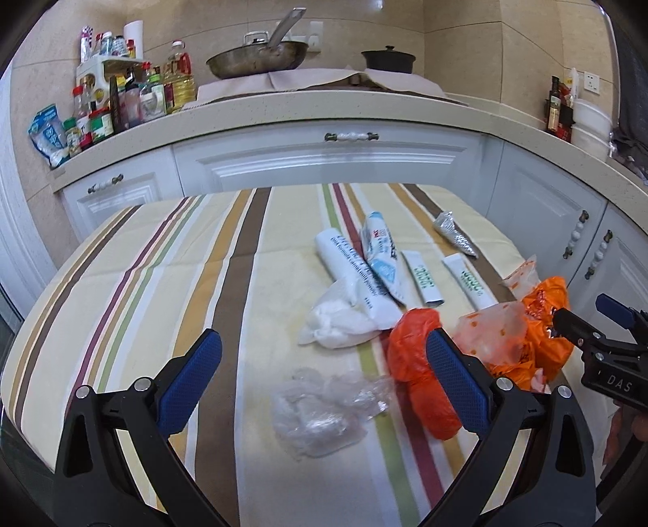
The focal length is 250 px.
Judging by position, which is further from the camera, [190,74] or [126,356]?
[190,74]

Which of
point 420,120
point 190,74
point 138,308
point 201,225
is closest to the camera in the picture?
point 138,308

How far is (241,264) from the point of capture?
0.908 ft

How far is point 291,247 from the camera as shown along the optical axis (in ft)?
0.991

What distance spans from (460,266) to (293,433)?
0.234 meters

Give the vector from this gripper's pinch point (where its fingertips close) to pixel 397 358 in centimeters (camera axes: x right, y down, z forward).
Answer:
(4.9, 3.0, 2.4)

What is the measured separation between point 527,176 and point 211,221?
707 mm

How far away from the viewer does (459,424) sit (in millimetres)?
106

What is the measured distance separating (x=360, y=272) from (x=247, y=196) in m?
0.298

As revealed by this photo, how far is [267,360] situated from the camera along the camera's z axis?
0.599 ft

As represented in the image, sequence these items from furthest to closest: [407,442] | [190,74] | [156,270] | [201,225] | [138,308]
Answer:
[190,74] → [201,225] → [156,270] → [138,308] → [407,442]

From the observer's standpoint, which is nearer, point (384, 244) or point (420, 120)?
point (384, 244)

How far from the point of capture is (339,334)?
17.2 centimetres

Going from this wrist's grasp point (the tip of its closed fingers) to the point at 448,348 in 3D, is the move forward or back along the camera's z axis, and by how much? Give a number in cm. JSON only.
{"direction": "back", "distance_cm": 4.2}

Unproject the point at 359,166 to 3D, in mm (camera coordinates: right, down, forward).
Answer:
(79, -221, 548)

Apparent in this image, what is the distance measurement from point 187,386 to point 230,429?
94 mm

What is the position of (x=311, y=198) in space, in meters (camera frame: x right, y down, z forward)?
(-0.024, -0.109, 0.416)

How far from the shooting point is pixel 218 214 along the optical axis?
38.3cm

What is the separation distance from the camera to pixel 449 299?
0.742 feet

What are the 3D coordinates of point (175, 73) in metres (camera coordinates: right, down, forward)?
(-0.475, -0.600, 0.515)

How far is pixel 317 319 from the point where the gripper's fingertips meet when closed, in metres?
0.052

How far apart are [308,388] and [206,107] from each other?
50.0 cm

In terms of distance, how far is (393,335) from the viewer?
0.534 ft

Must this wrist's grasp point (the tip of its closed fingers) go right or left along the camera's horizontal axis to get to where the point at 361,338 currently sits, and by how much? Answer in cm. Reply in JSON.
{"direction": "right", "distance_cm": 2.7}

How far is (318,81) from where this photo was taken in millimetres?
451

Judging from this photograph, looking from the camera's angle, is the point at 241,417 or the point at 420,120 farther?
the point at 420,120

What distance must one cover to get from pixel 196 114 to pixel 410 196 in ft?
1.460
